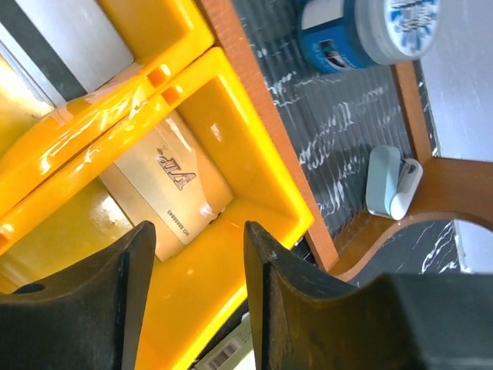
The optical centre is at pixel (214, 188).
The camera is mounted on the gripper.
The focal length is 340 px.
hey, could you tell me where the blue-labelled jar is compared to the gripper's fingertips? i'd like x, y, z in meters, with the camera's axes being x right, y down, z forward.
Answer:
[0.101, -0.116, 0.062]
